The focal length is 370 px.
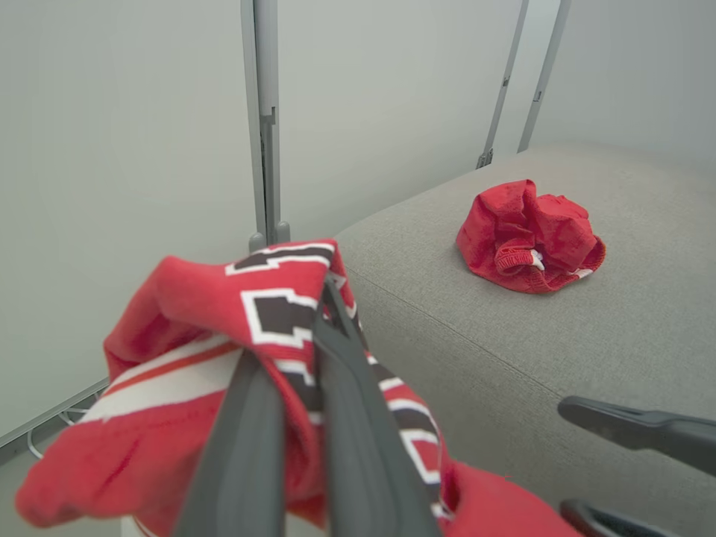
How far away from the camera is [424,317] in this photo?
1.555ft

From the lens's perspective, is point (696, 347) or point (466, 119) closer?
point (696, 347)

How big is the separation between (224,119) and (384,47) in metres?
0.451

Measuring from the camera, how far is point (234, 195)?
711 mm

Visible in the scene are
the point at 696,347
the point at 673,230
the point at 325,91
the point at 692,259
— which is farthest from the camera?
the point at 325,91

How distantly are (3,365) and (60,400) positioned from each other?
0.425 feet

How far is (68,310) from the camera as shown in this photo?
0.538 meters

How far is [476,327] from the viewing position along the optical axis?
0.448 meters

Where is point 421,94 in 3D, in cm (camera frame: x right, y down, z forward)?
(18.1, -49.4, 103.7)

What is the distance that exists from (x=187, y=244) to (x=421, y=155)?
2.645 feet

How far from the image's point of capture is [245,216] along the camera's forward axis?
758 millimetres

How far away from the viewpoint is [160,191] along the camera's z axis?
58.2 cm

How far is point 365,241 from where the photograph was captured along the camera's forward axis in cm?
59.1

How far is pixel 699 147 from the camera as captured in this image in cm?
108.0

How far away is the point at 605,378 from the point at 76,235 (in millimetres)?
705

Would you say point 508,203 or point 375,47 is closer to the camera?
point 508,203

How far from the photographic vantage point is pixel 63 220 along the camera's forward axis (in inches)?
18.93

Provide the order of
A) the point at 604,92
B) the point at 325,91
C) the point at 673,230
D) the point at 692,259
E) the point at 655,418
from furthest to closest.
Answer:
the point at 604,92, the point at 325,91, the point at 673,230, the point at 692,259, the point at 655,418

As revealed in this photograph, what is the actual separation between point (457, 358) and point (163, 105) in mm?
560

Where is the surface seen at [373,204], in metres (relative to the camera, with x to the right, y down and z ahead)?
(0.047, -0.195, 1.118)

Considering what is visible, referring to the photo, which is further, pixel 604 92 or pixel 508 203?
pixel 604 92

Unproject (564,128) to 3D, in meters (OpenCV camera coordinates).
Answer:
(0.720, -0.491, 1.330)

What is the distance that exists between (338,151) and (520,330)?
0.627m
